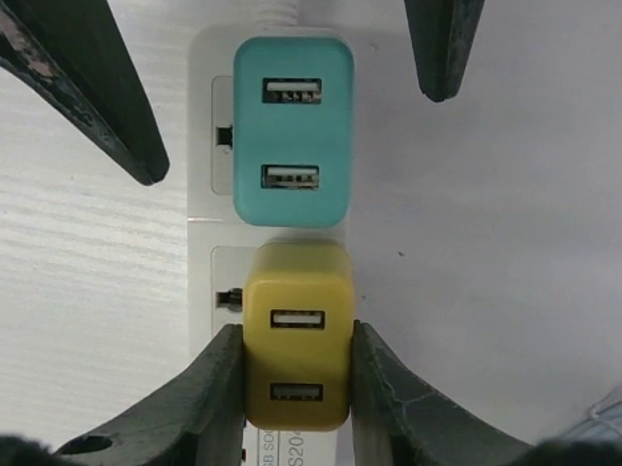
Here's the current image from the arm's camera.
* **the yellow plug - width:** 2.5 cm
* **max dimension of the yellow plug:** 4.5 cm
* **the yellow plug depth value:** 13.0 cm
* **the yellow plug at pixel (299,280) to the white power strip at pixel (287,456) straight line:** 8.4 cm
